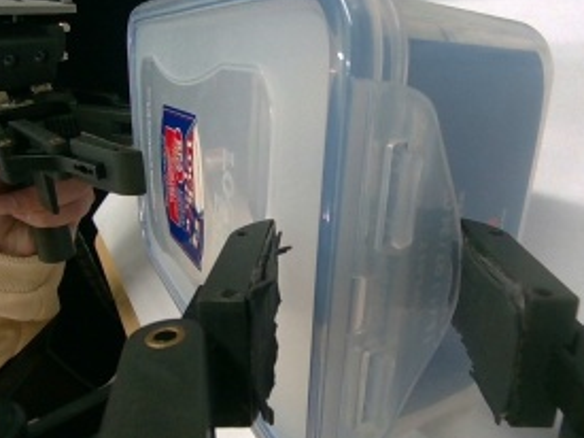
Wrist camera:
Estimate the distance from the camera to the spot at (389, 307). A rough figure will do. Spell it out.
Nine centimetres.
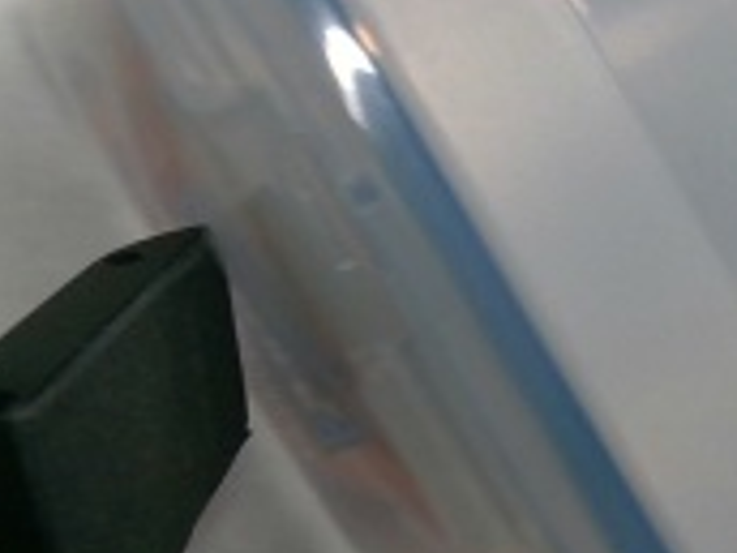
Estimate the distance from the camera to the spot at (447, 426). A rough figure will do. Spell it out.
Eight centimetres.
